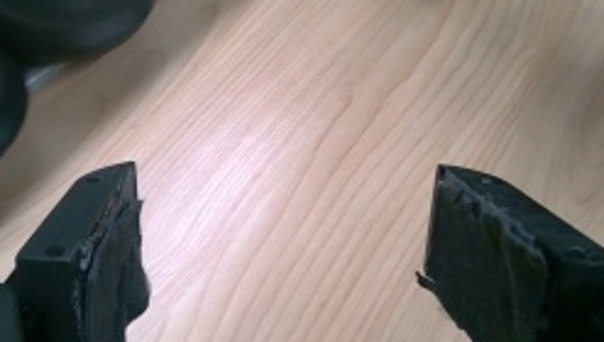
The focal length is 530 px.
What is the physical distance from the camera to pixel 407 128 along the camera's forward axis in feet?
0.97

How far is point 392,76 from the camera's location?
0.31 m

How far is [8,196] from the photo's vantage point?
0.687ft

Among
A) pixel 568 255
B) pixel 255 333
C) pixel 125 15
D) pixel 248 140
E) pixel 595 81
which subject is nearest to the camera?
pixel 568 255

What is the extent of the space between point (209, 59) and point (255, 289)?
12.8 cm

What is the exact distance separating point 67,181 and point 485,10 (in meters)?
0.29

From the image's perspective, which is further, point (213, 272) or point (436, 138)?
point (436, 138)

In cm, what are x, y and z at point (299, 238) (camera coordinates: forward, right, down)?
(24.1, -0.2, 3.0)

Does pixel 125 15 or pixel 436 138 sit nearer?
pixel 125 15

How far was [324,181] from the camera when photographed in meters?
0.26

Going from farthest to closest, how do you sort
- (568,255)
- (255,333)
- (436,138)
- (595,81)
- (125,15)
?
(595,81) → (436,138) → (125,15) → (255,333) → (568,255)

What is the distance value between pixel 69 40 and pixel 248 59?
0.323ft

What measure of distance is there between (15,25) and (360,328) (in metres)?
0.20

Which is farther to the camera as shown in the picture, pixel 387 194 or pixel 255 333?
pixel 387 194

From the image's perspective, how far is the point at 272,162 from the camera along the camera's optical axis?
0.846 feet

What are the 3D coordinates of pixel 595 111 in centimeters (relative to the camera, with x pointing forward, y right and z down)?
(34.7, 17.5, -3.6)

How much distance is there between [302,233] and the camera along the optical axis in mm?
242

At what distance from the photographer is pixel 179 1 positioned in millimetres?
298

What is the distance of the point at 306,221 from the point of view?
0.25 metres

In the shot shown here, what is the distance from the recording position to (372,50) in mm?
321

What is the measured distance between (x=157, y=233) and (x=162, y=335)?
4.4 cm

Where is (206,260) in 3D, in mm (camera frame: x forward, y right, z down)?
(222, -41, 38)
